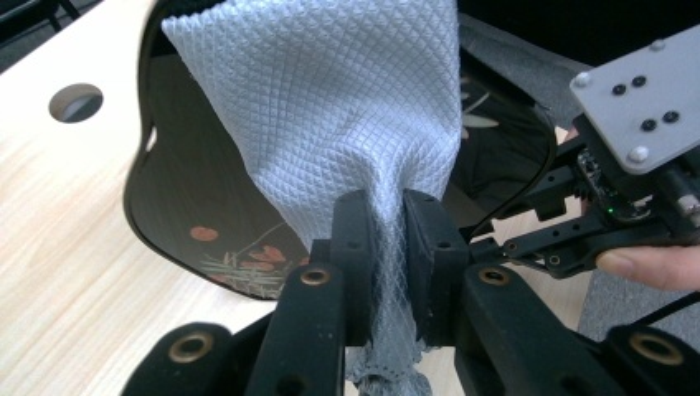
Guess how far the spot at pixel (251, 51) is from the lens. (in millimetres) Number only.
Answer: 84
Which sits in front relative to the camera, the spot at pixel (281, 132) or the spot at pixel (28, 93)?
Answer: spot at pixel (281, 132)
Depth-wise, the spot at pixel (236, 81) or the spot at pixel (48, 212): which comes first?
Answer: spot at pixel (236, 81)
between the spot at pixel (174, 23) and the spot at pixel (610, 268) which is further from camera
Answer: spot at pixel (610, 268)
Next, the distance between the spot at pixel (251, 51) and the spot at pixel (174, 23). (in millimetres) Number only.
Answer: 18
